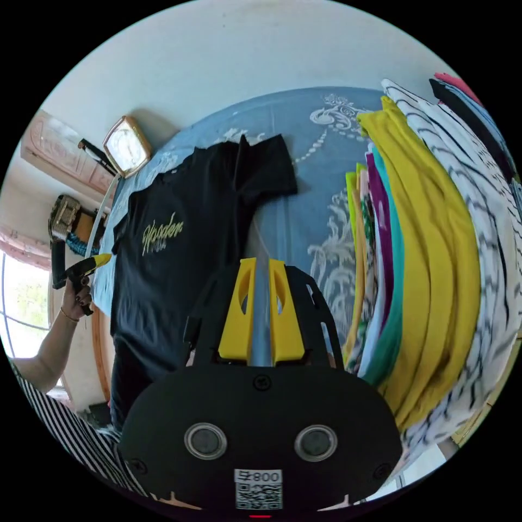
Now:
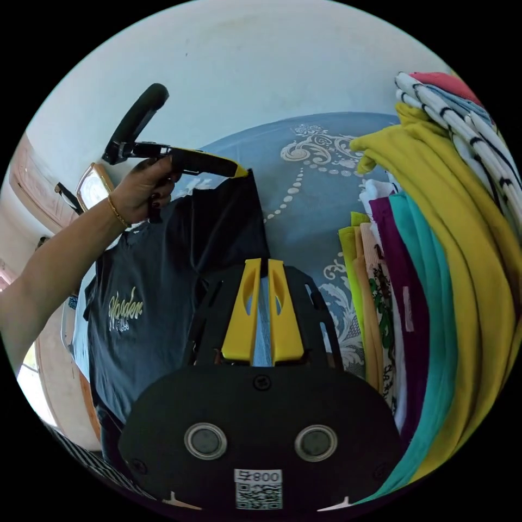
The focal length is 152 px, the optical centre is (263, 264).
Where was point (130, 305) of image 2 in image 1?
[169, 227]
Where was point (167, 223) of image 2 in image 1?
[210, 160]
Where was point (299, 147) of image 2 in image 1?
[326, 113]
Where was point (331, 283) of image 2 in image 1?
[336, 206]
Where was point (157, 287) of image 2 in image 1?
[199, 209]
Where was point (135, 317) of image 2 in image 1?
[174, 236]
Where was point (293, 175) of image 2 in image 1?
[318, 134]
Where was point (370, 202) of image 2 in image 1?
[367, 155]
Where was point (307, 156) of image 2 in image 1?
[332, 121]
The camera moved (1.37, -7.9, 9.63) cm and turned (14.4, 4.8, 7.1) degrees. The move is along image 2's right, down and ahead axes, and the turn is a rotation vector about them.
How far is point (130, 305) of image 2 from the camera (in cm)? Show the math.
In image 1: (169, 227)
Lens distortion: too large to triangulate
Depth ≈ 28.9 cm
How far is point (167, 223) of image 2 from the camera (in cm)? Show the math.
In image 1: (210, 160)
Lens distortion: too large to triangulate
Depth ≈ 31.8 cm
